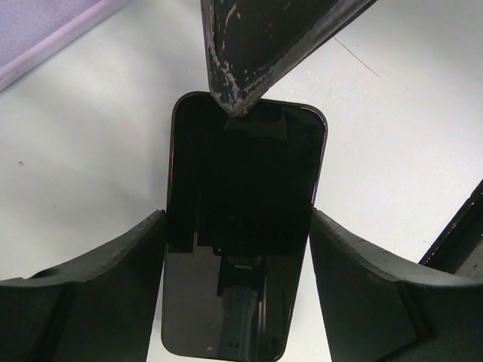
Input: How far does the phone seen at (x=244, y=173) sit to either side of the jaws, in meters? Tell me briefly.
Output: Close to 0.003m to the right.
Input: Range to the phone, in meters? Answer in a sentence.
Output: It's about 0.137m away.
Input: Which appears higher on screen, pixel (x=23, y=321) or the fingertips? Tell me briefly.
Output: In the picture, the fingertips appear higher than pixel (x=23, y=321).
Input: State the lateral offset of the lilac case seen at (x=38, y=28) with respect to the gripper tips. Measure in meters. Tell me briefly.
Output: 0.105m to the left.
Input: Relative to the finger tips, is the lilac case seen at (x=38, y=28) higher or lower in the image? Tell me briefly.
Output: In the image, the lilac case seen at (x=38, y=28) appears higher than the finger tips.
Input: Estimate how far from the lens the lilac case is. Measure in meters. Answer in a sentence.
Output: It's 0.153m away.
